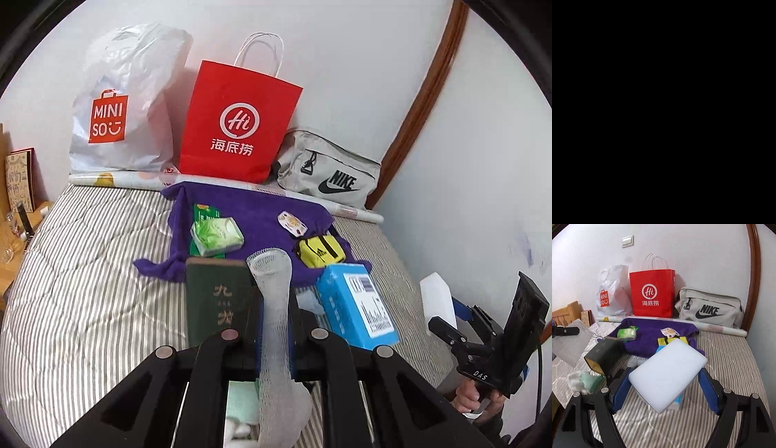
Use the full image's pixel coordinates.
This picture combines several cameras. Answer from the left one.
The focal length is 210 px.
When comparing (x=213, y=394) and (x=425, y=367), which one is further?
(x=425, y=367)

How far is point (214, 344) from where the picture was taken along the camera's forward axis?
0.222 ft

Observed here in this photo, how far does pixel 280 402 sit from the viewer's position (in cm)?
7.4

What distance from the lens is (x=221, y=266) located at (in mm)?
247

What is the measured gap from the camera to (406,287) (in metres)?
0.482

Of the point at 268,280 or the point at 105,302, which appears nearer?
the point at 268,280

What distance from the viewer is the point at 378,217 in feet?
2.130

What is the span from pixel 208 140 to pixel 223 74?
15.3 cm

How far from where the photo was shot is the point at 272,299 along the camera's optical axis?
0.114 m

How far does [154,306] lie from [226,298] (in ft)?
0.352

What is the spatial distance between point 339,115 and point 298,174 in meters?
0.269

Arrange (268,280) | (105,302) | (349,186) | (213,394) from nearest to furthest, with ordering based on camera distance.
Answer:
(213,394)
(268,280)
(105,302)
(349,186)

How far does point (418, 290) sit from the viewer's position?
498mm

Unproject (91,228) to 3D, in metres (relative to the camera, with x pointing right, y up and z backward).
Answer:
(-0.310, 0.017, -0.264)

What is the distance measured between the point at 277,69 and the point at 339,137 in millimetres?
312

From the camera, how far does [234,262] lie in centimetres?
26.0

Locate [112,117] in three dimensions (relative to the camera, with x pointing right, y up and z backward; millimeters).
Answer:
(-290, 222, -255)
